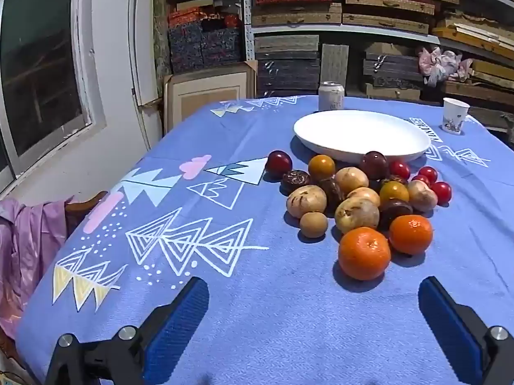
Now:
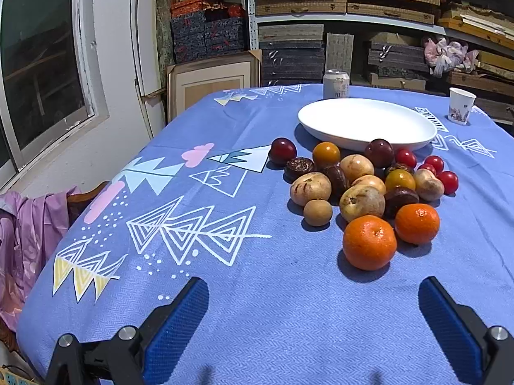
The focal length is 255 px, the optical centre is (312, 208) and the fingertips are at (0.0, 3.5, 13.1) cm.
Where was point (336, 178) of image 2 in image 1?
[331, 191]
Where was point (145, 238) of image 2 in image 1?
[144, 249]
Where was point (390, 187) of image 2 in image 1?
[384, 199]
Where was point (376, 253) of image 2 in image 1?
[370, 264]
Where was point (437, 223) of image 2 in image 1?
[430, 233]
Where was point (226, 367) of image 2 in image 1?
[226, 374]
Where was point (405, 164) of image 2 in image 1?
[399, 176]
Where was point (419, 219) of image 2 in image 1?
[412, 230]
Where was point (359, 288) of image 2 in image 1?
[354, 298]
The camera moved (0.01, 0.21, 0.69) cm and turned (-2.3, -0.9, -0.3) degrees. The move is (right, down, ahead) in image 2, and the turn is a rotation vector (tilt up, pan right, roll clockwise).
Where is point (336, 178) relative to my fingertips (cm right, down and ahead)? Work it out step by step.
Same point in image 1: (331, 191)
Lens distortion: small
With the camera's turn undone = (331, 191) rotated by (2.3, 0.9, 0.3) degrees = (335, 181)
Disparity in y = 181 - 178 = 3 px, too small to triangulate
Depth ≈ 28.4 cm
Right of the camera = (x - centre x) * depth / focal length = (336 - 312) * 28.4 / 255 = 2.7 cm
Down from the camera = (y - centre y) * depth / focal length = (178 - 208) * 28.4 / 255 = -3.3 cm
Offset = (right, down, depth) - fingertips = (2.7, -3.3, 28.4) - (0.0, 3.5, 13.1) = (2.7, -6.8, 15.3) cm
Is that point where the fingertips would close? no
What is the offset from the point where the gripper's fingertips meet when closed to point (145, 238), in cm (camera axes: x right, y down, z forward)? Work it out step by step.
Same point in image 1: (144, 249)
Lens distortion: too large to triangulate
Depth ≈ 24.4 cm
Right of the camera ≈ -19.0 cm
Down from the camera ≈ 3.4 cm
Offset = (right, down, depth) - fingertips = (-19.0, 3.4, 24.4) - (0.0, 3.5, 13.1) = (-19.0, -0.1, 11.3) cm
Is that point where the fingertips would close? no
